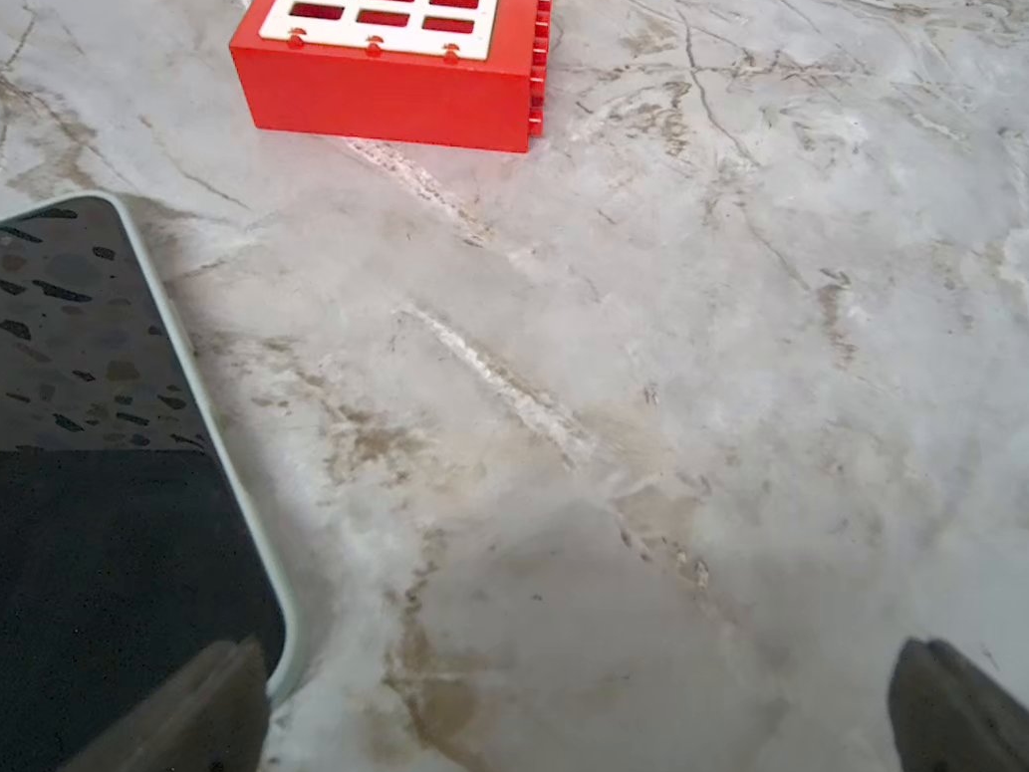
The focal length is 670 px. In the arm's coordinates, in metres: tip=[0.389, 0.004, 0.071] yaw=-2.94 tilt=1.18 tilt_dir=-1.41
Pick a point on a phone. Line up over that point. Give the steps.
Phone: pixel (42, 539)
Going straight down, the gripper lands at: (561, 747)
Error right in the image ~ -0.112 m
Error up in the image ~ 0.030 m
Image right, in the arm's axes = (cos(yaw), sin(yaw)) = (cos(-2.94), sin(-2.94)) = (-0.980, -0.200)
Image up, in the arm's axes = (-sin(yaw), cos(yaw)) = (0.200, -0.980)
Move = error right * image right + error up * image up = -0.112 * (-0.980, -0.200) + 0.030 * (0.200, -0.980) = (0.116, -0.007) m
New position = tip + move = (0.389, 0.004) + (0.116, -0.007) = (0.505, -0.003) m
Length of the move = sqrt(0.116**2 + (-0.007)**2) = 0.116 m
Already lined up (within 0.02 m)? 0.116 >= 0.02, so no
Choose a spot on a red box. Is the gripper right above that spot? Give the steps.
Red box: pixel (374, 91)
Going straight down, the gripper lands at: (561, 747)
Error right in the image ~ -0.069 m
Error up in the image ~ 0.170 m
Image right, in the arm's axes = (cos(yaw), sin(yaw)) = (cos(-2.94), sin(-2.94)) = (-0.980, -0.200)
Image up, in the arm's axes = (-sin(yaw), cos(yaw)) = (0.200, -0.980)
Move = error right * image right + error up * image up = -0.069 * (-0.980, -0.200) + 0.170 * (0.200, -0.980) = (0.102, -0.153) m
New position = tip + move = (0.389, 0.004) + (0.102, -0.153) = (0.491, -0.149) m
Length of the move = sqrt(0.102**2 + (-0.153)**2) = 0.184 m
Lined up (within 0.02 m)? 0.184 >= 0.02, so no
